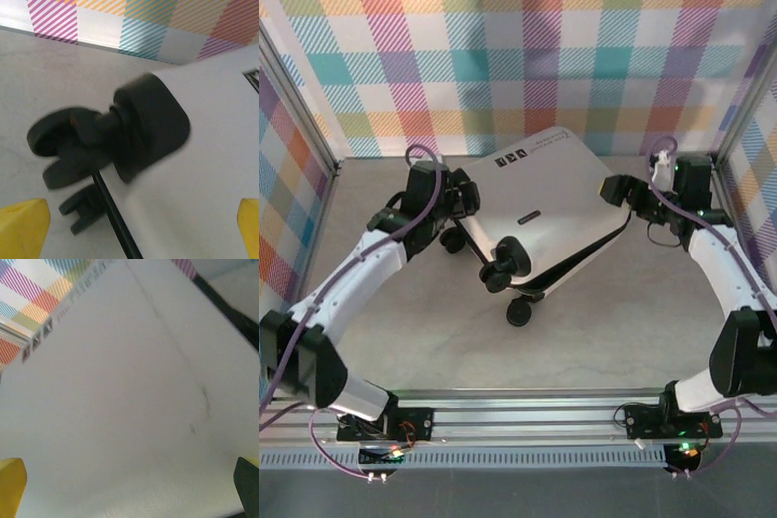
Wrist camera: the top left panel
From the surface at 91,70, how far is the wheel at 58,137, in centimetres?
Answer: 29.5
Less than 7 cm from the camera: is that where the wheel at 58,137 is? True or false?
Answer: false
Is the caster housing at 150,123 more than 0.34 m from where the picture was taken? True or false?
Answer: false
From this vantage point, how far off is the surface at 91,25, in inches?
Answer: 16.5
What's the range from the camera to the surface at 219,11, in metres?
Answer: 0.371
